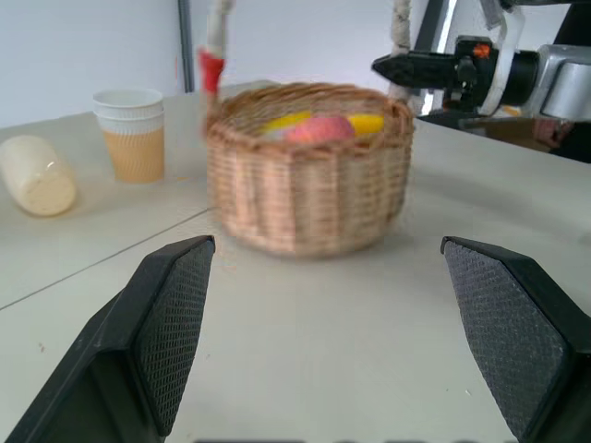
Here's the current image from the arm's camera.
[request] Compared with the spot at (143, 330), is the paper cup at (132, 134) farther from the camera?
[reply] yes
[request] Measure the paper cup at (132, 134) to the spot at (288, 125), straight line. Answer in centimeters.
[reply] In the real scene, the paper cup at (132, 134) and the spot at (288, 125) are separated by 16.5 centimeters, point to point.
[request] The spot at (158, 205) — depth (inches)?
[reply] The estimated depth of the spot at (158, 205) from the camera is 15.4 inches.
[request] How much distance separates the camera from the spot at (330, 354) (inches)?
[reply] Along the camera's viewing axis, the spot at (330, 354) is 9.5 inches out.
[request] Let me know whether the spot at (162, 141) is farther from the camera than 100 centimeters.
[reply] no
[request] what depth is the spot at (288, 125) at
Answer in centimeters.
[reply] The spot at (288, 125) is at a depth of 38.7 centimeters.
